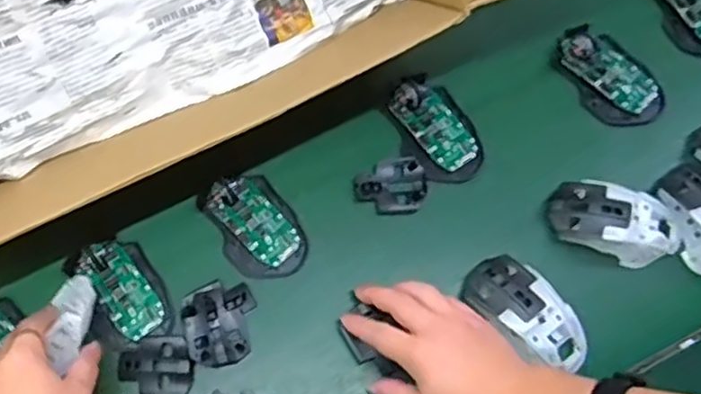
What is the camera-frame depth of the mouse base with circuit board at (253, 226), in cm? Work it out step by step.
Edges: (224, 177), (283, 277)
True size parallel to the image plane ≈ 10.8 cm
Apparent size = √((283 - 224)² + (277 - 177)²) = 116 px
Focal length ≈ 690 px
Distance = focal length × true size / apparent size = 690 × 10.8 / 116 = 64.2 cm
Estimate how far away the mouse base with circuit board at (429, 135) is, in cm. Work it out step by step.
Edges: (402, 79), (470, 179)
True size parallel to the image plane ≈ 11.6 cm
Apparent size = √((470 - 402)² + (179 - 79)²) = 121 px
Distance = focal length × true size / apparent size = 690 × 11.6 / 121 = 66.1 cm
